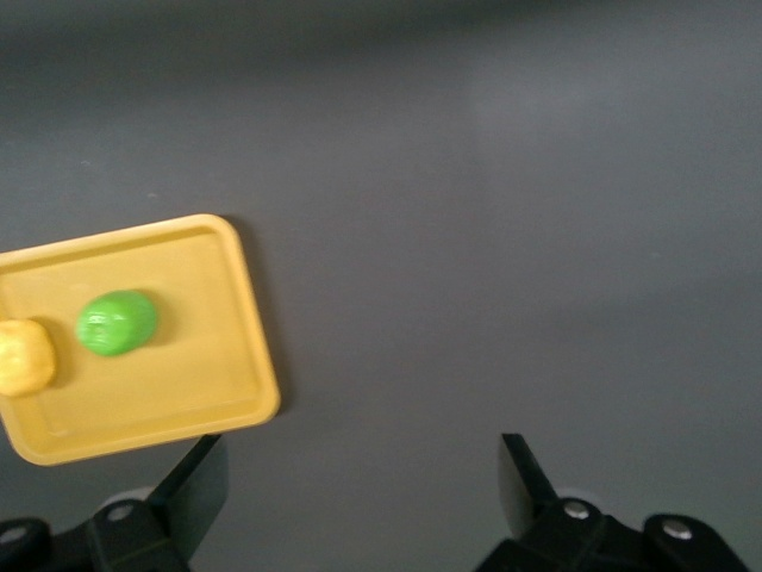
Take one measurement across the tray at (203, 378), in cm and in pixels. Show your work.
Real span ≈ 26.4 cm
Edges: (105, 234), (147, 444)
Apparent span = √((147 − 105)² + (444 − 234)²) = 214 px
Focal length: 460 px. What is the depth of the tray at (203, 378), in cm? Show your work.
Distance from the camera = focal length × real span / apparent span = 460 × 26.4 / 214 = 56.7 cm
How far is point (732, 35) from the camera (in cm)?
54.0
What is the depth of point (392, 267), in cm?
57.0
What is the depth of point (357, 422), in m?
0.606
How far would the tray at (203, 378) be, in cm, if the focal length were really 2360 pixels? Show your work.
Distance from the camera = focal length × real span / apparent span = 2360 × 26.4 / 214 = 291.1 cm
